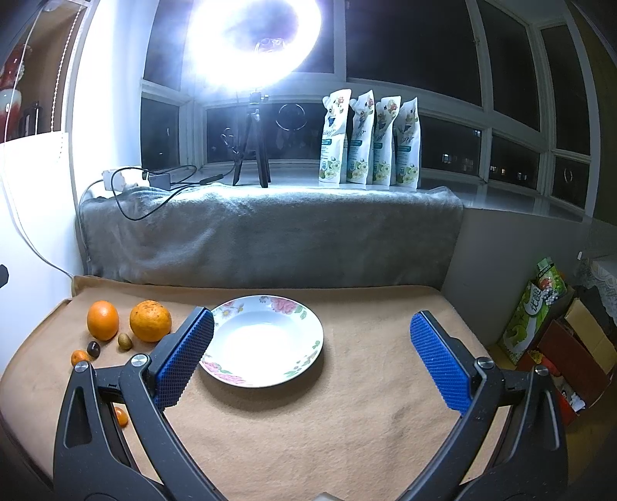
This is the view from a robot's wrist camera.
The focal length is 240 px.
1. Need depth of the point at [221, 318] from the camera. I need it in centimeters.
Approx. 33.8 cm
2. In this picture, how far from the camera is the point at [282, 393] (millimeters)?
Approx. 243 mm
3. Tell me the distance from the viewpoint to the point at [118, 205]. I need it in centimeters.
Approx. 35.4 cm
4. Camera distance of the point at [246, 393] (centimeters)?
Approx. 24.0 cm
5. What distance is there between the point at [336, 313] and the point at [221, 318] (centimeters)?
Approx. 18.8 cm
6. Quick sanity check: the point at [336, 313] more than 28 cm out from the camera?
Yes
